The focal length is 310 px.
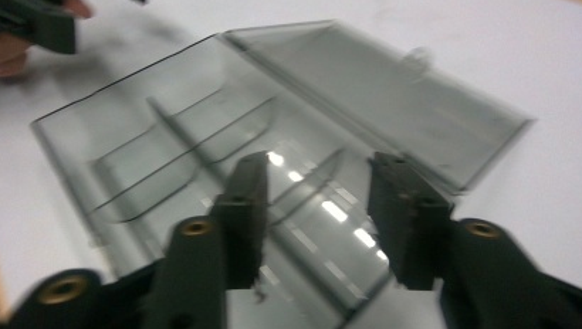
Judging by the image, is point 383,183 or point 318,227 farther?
point 318,227

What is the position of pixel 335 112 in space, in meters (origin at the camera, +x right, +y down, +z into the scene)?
(0.032, -0.038, 0.225)

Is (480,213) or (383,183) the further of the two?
(480,213)

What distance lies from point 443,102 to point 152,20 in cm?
28.9

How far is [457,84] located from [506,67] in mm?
49

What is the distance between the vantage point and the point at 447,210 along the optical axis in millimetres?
73

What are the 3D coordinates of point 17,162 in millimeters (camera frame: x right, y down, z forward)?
(-189, -1, 210)

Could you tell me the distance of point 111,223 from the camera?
0.172 metres

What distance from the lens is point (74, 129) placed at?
184 mm

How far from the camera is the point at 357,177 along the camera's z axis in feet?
0.619

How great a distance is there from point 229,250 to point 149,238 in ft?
0.370

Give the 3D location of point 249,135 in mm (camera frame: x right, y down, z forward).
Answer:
(-29, -20, 212)

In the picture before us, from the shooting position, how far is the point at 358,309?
14.6cm

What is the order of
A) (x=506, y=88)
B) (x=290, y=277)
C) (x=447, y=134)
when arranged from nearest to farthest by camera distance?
(x=290, y=277)
(x=447, y=134)
(x=506, y=88)

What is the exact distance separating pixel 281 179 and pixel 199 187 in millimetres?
50

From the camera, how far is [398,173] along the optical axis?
0.294 ft

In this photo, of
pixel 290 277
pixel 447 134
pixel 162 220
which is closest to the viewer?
pixel 290 277

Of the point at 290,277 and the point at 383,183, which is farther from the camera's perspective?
the point at 290,277

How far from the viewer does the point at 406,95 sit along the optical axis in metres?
0.234

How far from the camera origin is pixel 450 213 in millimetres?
74

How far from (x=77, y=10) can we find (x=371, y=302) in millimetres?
296

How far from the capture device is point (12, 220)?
18.4cm

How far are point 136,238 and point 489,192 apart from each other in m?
0.204
